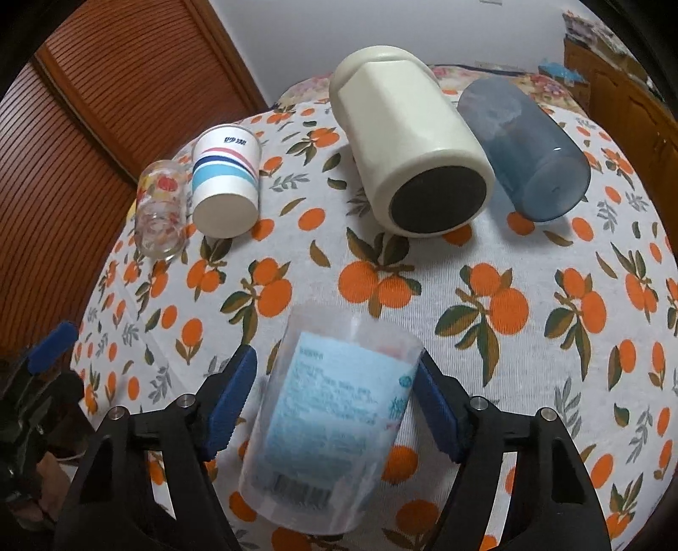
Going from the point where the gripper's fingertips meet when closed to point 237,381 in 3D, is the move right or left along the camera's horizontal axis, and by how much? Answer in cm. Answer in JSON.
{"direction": "left", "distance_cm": 3.6}

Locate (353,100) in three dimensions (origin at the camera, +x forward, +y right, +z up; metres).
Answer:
(0.134, 0.013, 0.112)

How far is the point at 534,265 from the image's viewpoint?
121 mm

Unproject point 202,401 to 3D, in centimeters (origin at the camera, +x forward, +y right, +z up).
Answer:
(7.0, -4.2, -3.9)

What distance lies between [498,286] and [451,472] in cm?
10.1

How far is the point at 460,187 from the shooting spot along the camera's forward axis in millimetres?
109

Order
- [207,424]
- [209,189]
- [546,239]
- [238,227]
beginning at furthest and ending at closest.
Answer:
1. [238,227]
2. [209,189]
3. [546,239]
4. [207,424]

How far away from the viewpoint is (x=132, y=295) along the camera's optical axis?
218 millimetres

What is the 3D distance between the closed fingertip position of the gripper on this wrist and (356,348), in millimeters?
54

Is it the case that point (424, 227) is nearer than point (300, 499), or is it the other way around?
point (300, 499)

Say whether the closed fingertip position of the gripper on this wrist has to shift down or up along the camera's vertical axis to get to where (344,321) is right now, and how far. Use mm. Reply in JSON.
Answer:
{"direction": "up", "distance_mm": 24}

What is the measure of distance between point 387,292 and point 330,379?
0.078m

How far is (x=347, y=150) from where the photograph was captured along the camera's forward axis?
216 millimetres

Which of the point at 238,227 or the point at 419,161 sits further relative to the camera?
the point at 238,227

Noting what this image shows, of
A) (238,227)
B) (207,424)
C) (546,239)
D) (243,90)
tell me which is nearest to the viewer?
(207,424)

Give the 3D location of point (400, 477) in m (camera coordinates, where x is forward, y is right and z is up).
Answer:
(0.095, 0.032, -0.093)

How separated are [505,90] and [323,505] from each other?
24.8 centimetres

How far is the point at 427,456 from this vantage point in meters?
0.097

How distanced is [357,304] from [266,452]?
93 mm

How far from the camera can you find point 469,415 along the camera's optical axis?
65 millimetres

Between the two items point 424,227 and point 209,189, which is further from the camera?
point 209,189

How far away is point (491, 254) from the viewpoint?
134 mm

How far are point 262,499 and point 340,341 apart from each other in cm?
6.5

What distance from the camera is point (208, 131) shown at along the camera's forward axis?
0.603 ft

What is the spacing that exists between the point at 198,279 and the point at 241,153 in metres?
0.108

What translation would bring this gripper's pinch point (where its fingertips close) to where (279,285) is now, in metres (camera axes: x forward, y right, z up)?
(0.037, -0.035, 0.034)

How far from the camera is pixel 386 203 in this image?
11.9 cm
